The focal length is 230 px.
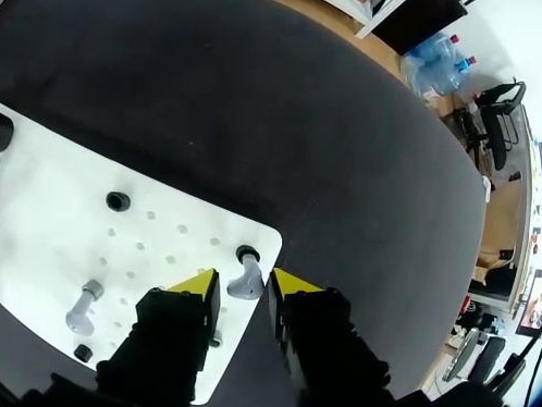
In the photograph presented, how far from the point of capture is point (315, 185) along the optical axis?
155mm

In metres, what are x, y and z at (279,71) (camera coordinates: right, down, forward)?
(0.007, -0.095, 0.147)

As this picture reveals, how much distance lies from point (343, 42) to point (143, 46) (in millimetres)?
171

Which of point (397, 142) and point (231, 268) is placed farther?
point (397, 142)

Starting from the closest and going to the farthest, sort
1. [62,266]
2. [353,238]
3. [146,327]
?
[146,327], [62,266], [353,238]

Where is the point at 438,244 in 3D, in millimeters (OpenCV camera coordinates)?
(188, 49, 206)

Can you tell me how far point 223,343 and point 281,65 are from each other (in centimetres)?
19.9

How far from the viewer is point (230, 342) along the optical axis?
132 millimetres

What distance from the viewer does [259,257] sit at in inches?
5.00

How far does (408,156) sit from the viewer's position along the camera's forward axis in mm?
187

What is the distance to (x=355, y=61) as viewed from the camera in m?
0.170

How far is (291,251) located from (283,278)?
0.050 meters

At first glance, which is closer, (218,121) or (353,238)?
(218,121)

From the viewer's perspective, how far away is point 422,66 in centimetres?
110.2

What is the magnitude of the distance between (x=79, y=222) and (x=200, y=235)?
7.8 cm

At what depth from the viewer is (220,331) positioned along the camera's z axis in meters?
0.129

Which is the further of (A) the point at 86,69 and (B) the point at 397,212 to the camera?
(B) the point at 397,212

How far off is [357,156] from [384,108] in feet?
0.206

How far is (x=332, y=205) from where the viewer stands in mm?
159

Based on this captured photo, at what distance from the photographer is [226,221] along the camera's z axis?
0.131 meters

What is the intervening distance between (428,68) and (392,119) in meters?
1.526

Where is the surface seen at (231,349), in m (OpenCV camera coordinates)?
(-0.025, 0.100, 0.132)

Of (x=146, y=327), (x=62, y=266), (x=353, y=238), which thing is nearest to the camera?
(x=146, y=327)
